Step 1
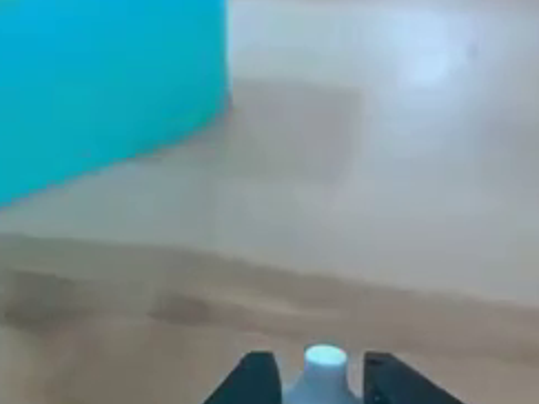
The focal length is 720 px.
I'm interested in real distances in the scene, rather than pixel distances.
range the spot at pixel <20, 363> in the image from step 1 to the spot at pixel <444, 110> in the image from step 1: 0.15 meters
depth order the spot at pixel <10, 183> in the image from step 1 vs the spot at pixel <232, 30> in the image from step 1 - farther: the spot at pixel <232, 30> in the image from step 1
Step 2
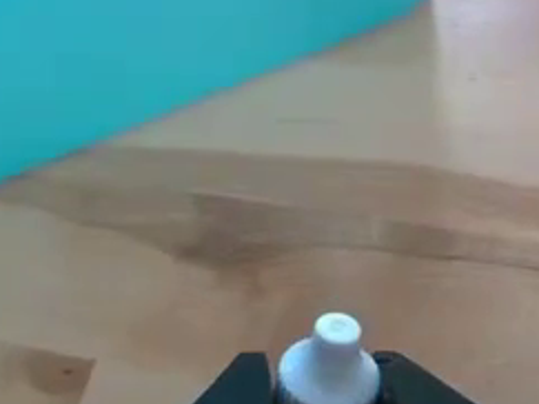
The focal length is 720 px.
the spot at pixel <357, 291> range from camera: 0.15 meters
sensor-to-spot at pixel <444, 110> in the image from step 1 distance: 0.23 meters
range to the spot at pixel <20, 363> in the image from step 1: 0.19 meters
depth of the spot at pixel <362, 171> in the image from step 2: 0.17 meters
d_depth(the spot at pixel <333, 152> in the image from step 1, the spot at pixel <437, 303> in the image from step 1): 0.04 meters
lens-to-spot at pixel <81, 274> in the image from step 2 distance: 0.16 meters
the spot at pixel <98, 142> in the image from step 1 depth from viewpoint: 0.23 meters
